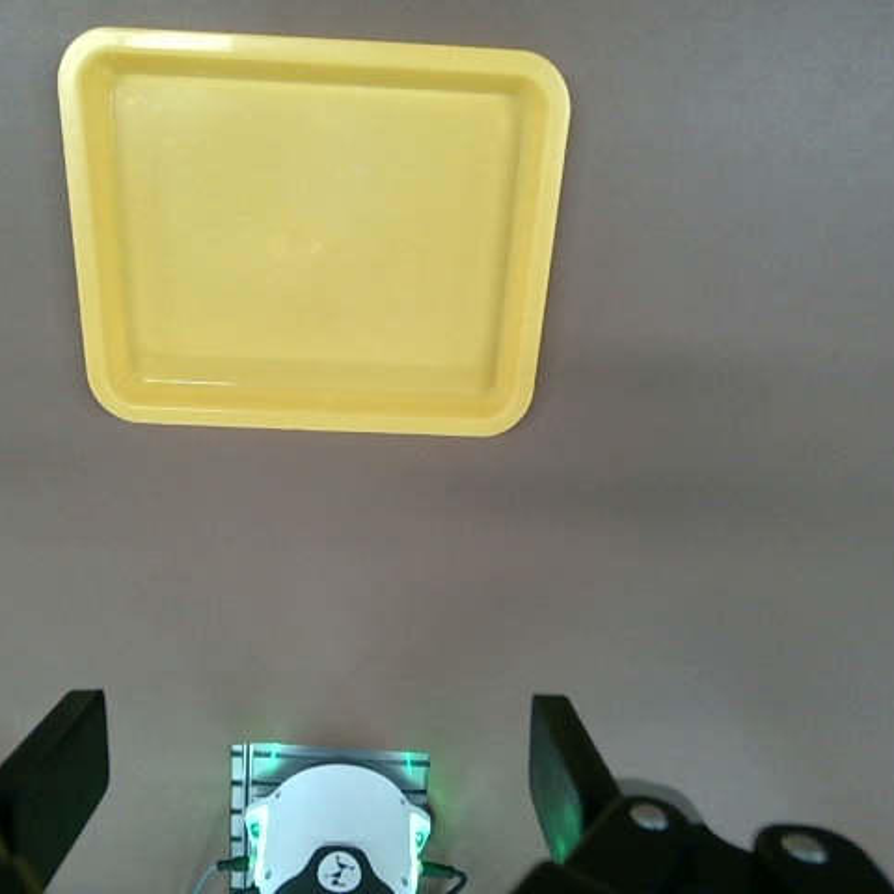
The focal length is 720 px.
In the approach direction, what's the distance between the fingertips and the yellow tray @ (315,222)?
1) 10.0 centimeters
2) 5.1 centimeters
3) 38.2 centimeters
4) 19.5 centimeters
3) 38.2 centimeters
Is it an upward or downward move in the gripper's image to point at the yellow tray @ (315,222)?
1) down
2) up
2) up
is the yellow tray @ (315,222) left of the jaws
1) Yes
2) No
1) Yes
